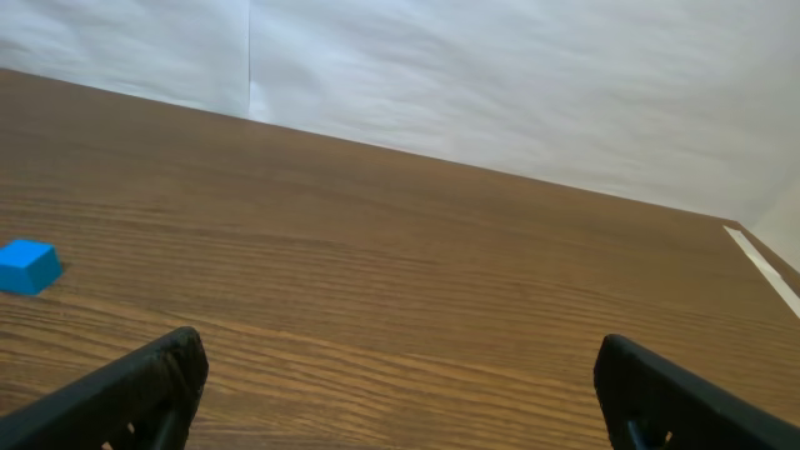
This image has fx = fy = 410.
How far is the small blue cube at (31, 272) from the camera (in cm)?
29.4
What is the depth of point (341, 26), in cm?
53.6
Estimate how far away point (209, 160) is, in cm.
49.1
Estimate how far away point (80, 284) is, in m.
0.303
